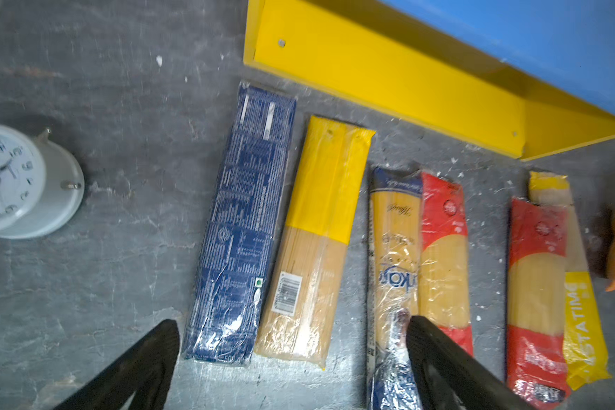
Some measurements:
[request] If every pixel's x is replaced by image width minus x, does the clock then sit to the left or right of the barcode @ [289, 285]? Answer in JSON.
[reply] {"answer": "right"}
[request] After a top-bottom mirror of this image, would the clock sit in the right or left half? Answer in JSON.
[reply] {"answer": "left"}
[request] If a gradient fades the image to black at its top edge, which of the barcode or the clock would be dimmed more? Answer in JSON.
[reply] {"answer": "the clock"}
